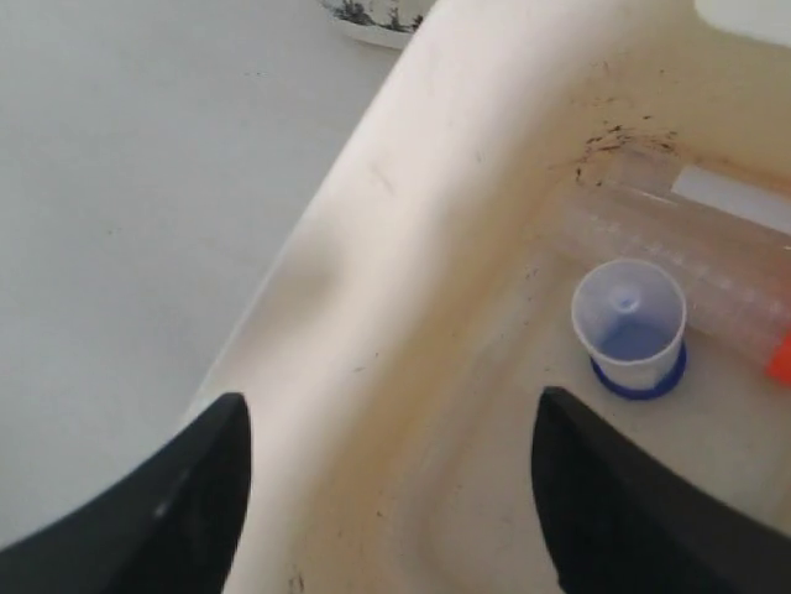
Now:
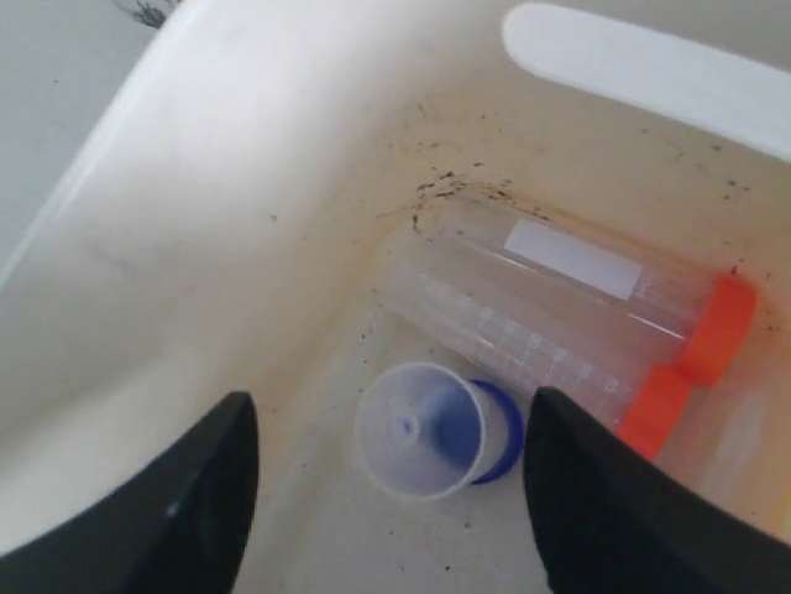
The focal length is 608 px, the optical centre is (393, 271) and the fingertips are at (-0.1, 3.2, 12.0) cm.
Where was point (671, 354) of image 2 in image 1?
out of view
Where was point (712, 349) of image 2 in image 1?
out of view
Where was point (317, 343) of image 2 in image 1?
[488, 281]
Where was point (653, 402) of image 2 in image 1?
out of view
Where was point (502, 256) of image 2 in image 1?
[667, 200]
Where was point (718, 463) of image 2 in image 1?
out of view
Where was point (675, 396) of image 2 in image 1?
out of view
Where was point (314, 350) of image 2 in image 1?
[486, 287]
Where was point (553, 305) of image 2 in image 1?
[719, 240]
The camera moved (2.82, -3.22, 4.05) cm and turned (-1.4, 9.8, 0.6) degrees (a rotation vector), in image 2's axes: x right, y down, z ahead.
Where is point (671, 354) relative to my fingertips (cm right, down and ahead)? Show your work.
Match in image 1: out of view, so can't triangulate
Estimated depth ~ 21.2 cm
Right of the camera = (x - centre x) * depth / focal length = (671 - 393) * 21.2 / 608 = 9.7 cm
Down from the camera = (y - centre y) * depth / focal length = (354 - 271) * 21.2 / 608 = 2.9 cm
From the fingertips = (right, down, depth) - fingertips = (9.7, 2.9, 21.2) - (-0.1, 3.2, 12.0) = (9.8, -0.3, 9.2) cm
Would the fingertips close on that exact spot? no
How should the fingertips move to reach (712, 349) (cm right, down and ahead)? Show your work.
Match in image 1: out of view, so can't triangulate
Estimated depth ~ 19.7 cm
Right of the camera = (x - centre x) * depth / focal length = (712 - 393) * 19.7 / 608 = 10.3 cm
Down from the camera = (y - centre y) * depth / focal length = (349 - 271) * 19.7 / 608 = 2.5 cm
From the fingertips = (right, down, depth) - fingertips = (10.3, 2.5, 19.7) - (-0.1, 3.2, 12.0) = (10.4, -0.7, 7.7) cm
Would the fingertips close on that exact spot? no
